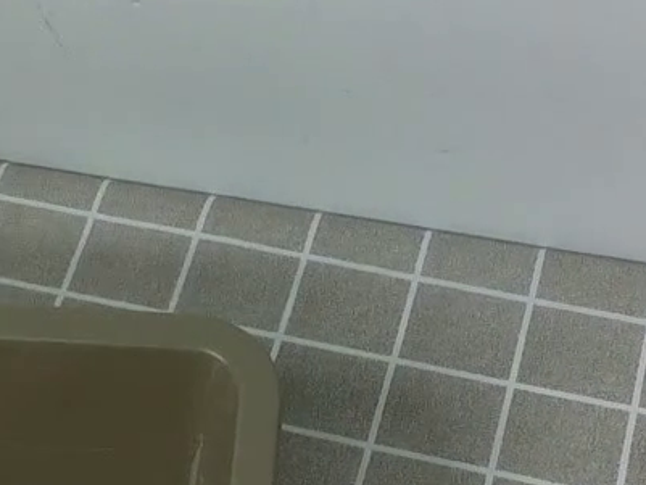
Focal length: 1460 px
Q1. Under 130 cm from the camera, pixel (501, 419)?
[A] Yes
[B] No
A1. A

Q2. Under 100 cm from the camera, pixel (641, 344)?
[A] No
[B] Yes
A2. B

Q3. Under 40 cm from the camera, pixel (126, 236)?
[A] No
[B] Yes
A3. A

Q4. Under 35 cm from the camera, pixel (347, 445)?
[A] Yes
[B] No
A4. B

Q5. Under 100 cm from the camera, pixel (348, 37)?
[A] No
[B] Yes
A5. B

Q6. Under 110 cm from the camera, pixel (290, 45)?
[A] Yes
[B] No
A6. A

